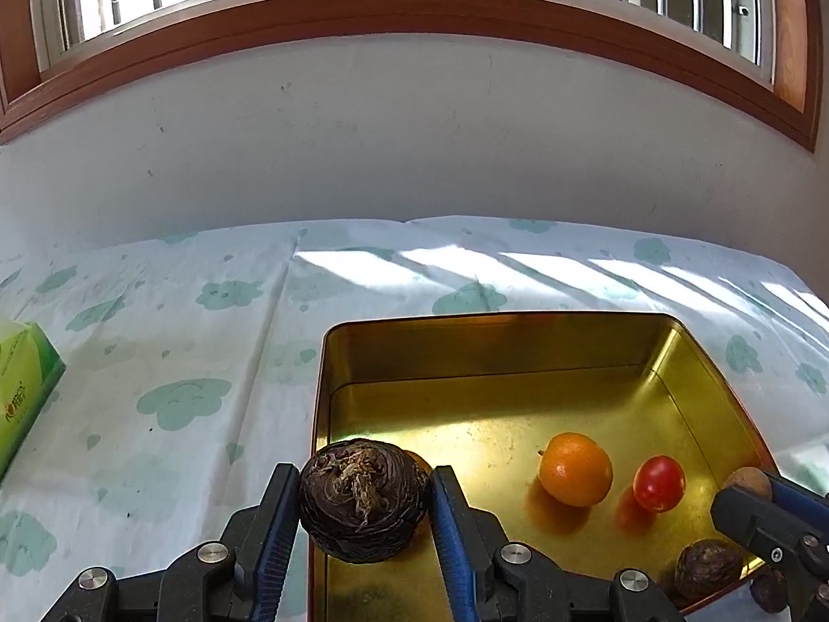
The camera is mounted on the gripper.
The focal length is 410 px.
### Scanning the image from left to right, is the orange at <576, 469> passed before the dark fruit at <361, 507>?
No

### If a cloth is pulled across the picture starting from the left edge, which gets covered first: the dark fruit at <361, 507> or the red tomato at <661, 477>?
The dark fruit

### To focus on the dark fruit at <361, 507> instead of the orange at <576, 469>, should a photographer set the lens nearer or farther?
Nearer

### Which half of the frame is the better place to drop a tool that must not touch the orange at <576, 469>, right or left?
Left

